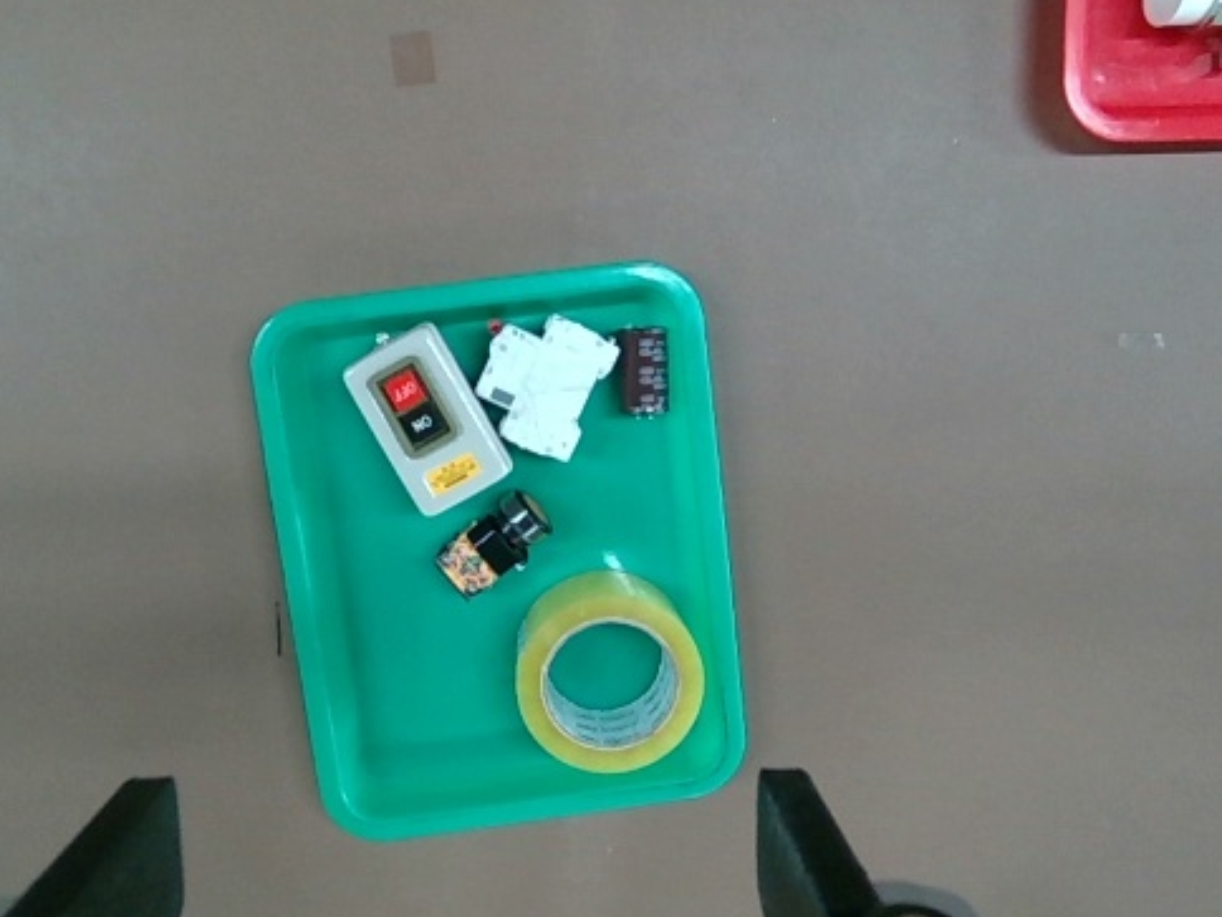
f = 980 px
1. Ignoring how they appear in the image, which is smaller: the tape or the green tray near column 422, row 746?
tape
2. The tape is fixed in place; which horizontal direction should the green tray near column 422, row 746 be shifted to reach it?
right
